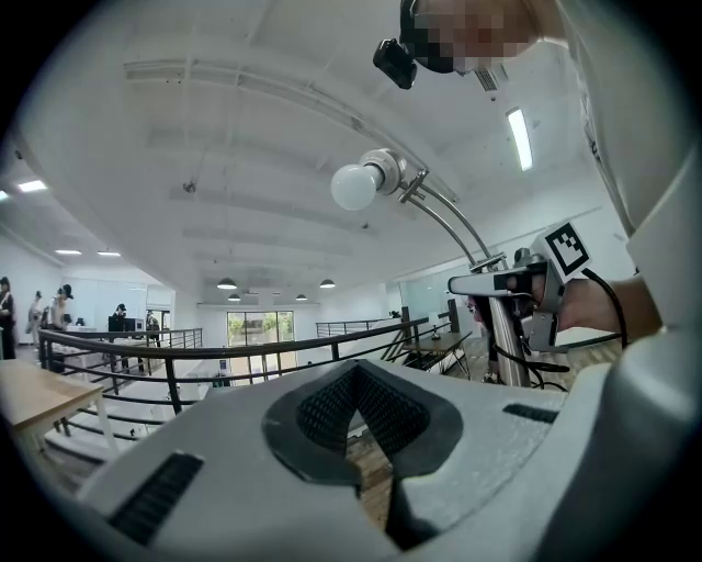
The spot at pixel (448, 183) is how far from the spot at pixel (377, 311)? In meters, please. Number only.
4.31
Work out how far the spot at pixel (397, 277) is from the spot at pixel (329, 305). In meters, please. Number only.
3.66
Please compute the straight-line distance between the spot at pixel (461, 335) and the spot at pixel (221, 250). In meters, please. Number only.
6.52
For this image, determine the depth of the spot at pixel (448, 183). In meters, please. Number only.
2.86
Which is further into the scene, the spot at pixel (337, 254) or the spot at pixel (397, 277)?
spot at pixel (337, 254)
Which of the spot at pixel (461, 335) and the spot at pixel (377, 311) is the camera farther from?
spot at pixel (377, 311)
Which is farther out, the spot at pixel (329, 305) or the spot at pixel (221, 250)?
spot at pixel (329, 305)
